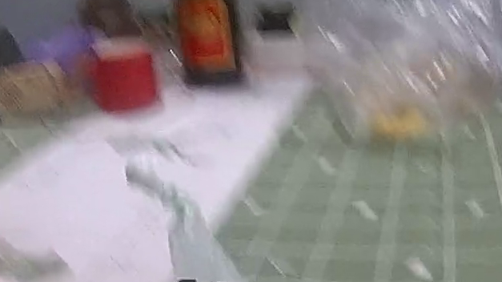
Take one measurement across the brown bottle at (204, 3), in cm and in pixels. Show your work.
Real size ≈ 9.0 cm
Edge pixels: (175, 6), (236, 0)
Apparent size = √((236 - 175)² + (6 - 0)²) = 61 px
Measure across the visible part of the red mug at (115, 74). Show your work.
Real size ≈ 9.0 cm
Edge pixels: (90, 78), (154, 69)
Apparent size = √((154 - 90)² + (78 - 69)²) = 65 px
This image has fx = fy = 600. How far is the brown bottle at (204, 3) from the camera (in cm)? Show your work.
Depth = focal length · real size / apparent size = 600 · 9.0 / 61 = 88.5 cm
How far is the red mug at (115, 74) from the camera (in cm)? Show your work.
Depth = focal length · real size / apparent size = 600 · 9.0 / 65 = 83.1 cm
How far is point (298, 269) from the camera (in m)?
0.419
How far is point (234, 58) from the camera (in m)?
0.882
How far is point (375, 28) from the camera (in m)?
0.609
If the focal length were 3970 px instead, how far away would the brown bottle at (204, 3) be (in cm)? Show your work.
Depth = focal length · real size / apparent size = 3970 · 9.0 / 61 = 585.7 cm
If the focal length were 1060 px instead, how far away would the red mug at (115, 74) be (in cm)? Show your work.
Depth = focal length · real size / apparent size = 1060 · 9.0 / 65 = 146.8 cm
